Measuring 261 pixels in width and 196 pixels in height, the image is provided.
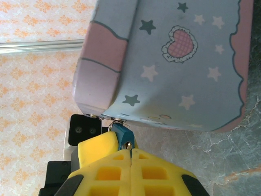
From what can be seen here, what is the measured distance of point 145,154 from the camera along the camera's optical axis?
8.3 centimetres

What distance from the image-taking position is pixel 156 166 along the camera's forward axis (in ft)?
0.233

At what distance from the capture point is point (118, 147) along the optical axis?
0.119 m

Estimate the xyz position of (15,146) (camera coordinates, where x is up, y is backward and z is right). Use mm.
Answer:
(-197, -623, -461)

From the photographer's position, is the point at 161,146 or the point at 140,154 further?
the point at 161,146

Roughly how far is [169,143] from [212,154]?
0.314 ft

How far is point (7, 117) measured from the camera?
25.33 inches

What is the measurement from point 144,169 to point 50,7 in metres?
0.676

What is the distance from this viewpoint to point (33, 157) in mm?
627

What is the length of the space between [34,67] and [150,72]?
793mm

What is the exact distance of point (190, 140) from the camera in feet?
0.646

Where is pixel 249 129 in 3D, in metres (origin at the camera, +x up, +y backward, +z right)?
(-0.025, -0.119, 0.088)

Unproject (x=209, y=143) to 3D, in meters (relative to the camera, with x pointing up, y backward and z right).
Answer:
(-0.048, -0.162, 0.080)

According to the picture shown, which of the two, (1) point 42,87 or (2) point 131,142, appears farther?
(1) point 42,87

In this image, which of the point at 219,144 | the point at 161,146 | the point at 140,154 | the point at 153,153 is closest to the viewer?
the point at 140,154

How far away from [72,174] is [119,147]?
55 mm

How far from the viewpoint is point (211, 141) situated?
0.527 ft

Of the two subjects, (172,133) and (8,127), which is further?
(8,127)

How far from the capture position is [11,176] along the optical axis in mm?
596

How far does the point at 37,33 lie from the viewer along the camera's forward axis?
673 millimetres

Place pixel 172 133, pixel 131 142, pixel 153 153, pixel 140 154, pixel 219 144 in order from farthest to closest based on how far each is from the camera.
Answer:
pixel 153 153
pixel 172 133
pixel 219 144
pixel 131 142
pixel 140 154

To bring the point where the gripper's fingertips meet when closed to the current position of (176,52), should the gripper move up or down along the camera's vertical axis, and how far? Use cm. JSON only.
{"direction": "up", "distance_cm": 5.7}

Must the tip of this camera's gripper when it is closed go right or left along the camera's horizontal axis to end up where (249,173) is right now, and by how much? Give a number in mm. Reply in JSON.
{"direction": "right", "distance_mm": 92}

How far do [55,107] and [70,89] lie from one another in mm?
103

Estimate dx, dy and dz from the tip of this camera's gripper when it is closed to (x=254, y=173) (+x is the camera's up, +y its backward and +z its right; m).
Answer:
(-0.023, -0.027, 0.093)

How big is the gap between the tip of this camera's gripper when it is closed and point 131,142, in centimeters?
2.5

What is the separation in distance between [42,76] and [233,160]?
2.537 ft
